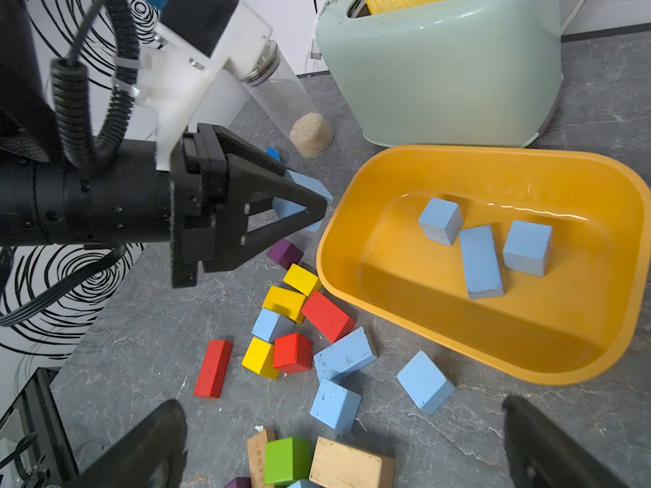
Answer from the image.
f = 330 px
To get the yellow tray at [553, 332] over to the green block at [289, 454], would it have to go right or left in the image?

left

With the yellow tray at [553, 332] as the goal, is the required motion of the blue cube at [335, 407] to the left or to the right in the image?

right

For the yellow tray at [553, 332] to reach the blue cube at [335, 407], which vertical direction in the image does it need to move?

down

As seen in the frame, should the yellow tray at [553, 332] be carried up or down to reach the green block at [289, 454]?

down

